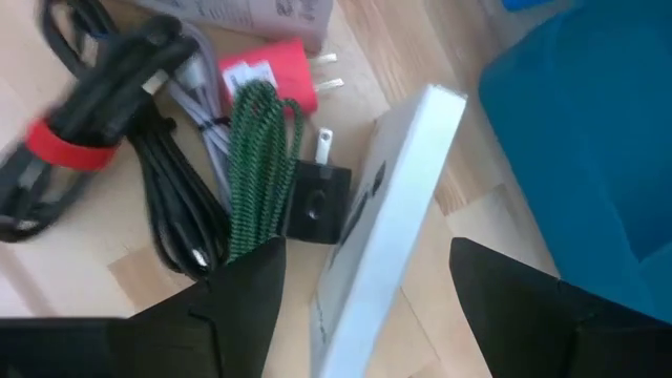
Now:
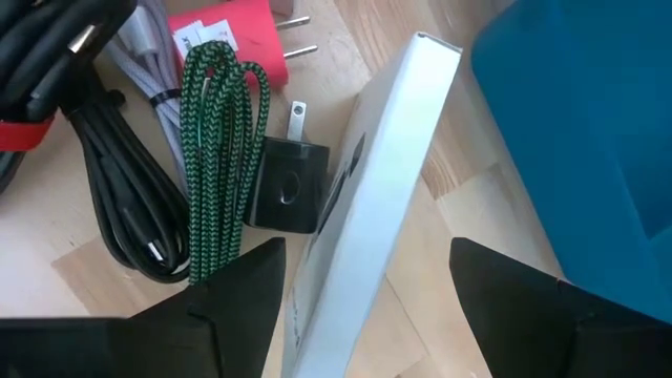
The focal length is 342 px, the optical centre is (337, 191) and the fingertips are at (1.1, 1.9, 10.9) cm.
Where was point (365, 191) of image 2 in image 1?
[387, 210]
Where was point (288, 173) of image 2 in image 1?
[316, 192]
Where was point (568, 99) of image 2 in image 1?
[562, 131]
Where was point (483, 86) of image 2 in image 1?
[489, 115]
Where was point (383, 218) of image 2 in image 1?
[401, 234]
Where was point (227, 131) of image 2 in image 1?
[266, 156]
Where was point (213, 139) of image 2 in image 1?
[255, 163]
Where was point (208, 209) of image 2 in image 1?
[248, 222]
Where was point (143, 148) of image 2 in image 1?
[191, 169]
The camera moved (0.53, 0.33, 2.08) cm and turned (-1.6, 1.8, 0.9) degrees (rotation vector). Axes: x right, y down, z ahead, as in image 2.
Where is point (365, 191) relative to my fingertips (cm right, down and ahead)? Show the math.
Same point in image 1: (387, 210)
Lens distortion: small
Corrected for the turn = (387, 210) rotated by (1.6, -1.8, -0.9) degrees = (376, 200)
Shift in x = 376 − 365 = 11 px
Pixels from centre = 376 − 337 = 39 px
Depth = (focal length × move right − pixels from centre × move ahead) / shift = (342 × 0.53 − 39 × 2.08) / 11 = (181.26 − 81.12) / 11 = 100.14 / 11 = 9.1 cm
Right of the camera = (x − centre x) × depth / focal length = (365 − 337) × 9.1 / 342 = 0.7 cm
Down from the camera = (y − centre y) × depth / focal length = (191 − 191) × 9.1 / 342 = 0.0 cm
From the fingertips = (right, down, depth) − fingertips = (0.7, 0.0, 9.1) − (1.1, 1.9, 10.9) = (-0.4, -1.9, -1.8) cm
If I closed now, would that point be between the fingertips? no
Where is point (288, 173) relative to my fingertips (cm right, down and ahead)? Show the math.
Same point in image 1: (316, 192)
Lens distortion: small
Corrected for the turn = (316, 192) rotated by (1.6, -1.8, -0.9) degrees = (305, 183)
Shift in x = 305 − 288 = 17 px
Pixels from centre = 305 − 337 = -32 px
Depth = (focal length × move right − pixels from centre × move ahead) / shift = (342 × 0.53 − (-32) × 2.08) / 17 = (181.26 − (-66.56)) / 17 = 247.82 / 17 = 14.6 cm
Right of the camera = (x − centre x) × depth / focal length = (288 − 337) × 14.6 / 342 = -2.1 cm
Down from the camera = (y − centre y) × depth / focal length = (173 − 191) × 14.6 / 342 = -0.8 cm
From the fingertips = (right, down, depth) − fingertips = (-2.1, -0.8, 14.6) − (1.1, 1.9, 10.9) = (-3.2, -2.7, 3.7) cm
If I closed now, would that point be between the fingertips? no
